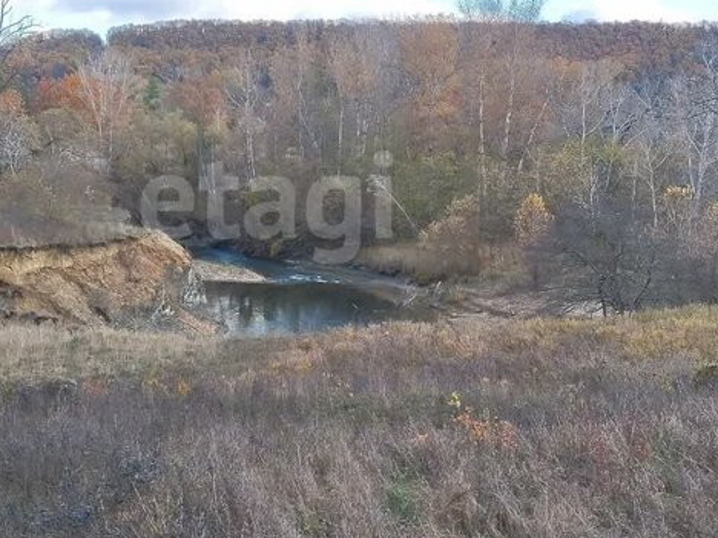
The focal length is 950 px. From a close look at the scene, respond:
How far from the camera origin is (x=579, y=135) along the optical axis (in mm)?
42524

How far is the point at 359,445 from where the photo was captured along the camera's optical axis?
18.5ft

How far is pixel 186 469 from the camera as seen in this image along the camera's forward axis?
16.7 ft

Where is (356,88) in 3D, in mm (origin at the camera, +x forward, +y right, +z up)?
(51723, -179, 9858)

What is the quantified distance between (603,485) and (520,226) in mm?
31597

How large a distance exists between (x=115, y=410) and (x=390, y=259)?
34520 mm

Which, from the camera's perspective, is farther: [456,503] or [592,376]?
[592,376]

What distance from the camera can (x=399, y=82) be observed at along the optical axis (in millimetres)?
56299

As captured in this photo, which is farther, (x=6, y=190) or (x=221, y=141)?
(x=221, y=141)

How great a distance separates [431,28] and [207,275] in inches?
892

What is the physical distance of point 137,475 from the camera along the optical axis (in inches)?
195

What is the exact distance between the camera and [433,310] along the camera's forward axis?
3343 centimetres

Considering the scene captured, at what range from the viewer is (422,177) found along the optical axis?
148 ft

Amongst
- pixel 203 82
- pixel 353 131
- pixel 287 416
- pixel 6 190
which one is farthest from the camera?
pixel 203 82

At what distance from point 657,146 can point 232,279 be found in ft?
57.2

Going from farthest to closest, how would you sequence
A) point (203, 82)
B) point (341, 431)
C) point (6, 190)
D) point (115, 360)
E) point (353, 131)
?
point (203, 82)
point (353, 131)
point (6, 190)
point (115, 360)
point (341, 431)

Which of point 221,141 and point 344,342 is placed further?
point 221,141

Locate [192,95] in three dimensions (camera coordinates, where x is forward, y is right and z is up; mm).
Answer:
(62960, -11236, 11686)

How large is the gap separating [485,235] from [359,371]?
2813cm

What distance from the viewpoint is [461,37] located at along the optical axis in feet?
184

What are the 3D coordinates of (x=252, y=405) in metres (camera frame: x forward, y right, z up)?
(8.31, -0.95, -1.21)

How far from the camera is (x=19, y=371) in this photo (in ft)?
38.7

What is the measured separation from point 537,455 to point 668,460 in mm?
641
